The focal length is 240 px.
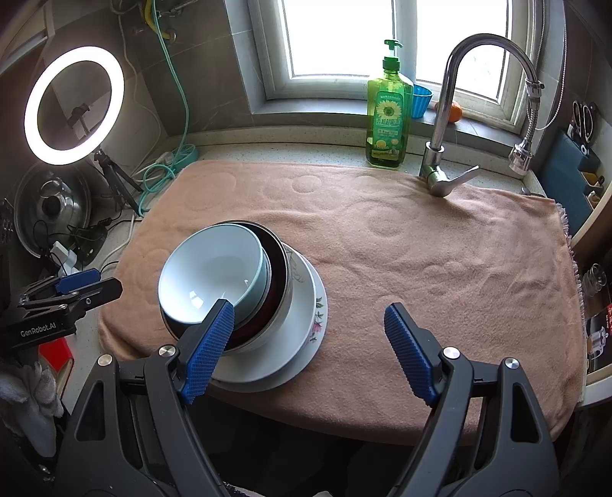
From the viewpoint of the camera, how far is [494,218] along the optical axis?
0.334 m

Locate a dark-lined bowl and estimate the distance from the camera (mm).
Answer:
[277, 267], 205 mm

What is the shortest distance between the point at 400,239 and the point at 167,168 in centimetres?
56.0

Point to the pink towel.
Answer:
[420, 244]

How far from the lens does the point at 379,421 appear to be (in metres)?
0.201

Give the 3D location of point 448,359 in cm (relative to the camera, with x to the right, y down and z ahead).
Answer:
(5.3, 4.4, 6.8)

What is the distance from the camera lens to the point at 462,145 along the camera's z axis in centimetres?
45.7

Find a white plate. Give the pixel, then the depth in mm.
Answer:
(267, 359), 210 mm

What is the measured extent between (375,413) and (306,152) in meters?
0.548

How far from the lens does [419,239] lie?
0.331 metres

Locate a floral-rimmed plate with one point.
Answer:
[319, 309]

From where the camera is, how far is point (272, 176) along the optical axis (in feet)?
1.500

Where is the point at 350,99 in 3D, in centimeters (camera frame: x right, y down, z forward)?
(12.1, -39.6, 56.0)

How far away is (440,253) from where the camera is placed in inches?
12.29

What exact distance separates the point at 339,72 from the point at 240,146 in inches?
14.11

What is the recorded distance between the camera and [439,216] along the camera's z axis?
1.155ft

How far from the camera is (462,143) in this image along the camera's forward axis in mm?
455

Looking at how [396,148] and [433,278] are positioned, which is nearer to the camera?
[433,278]

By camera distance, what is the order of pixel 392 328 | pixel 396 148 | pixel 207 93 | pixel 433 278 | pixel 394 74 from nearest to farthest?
pixel 392 328 → pixel 433 278 → pixel 394 74 → pixel 396 148 → pixel 207 93

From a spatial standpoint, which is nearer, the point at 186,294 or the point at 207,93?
the point at 186,294

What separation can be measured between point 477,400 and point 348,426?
16.9 centimetres
